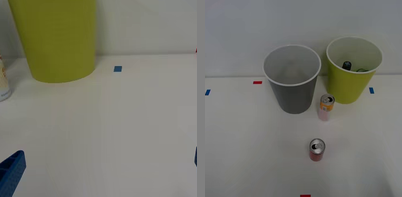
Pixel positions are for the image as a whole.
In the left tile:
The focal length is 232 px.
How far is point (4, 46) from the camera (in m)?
0.67
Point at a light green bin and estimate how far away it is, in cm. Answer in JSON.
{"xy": [52, 22], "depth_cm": 44.3}
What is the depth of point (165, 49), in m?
0.65
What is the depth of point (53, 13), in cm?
43.4
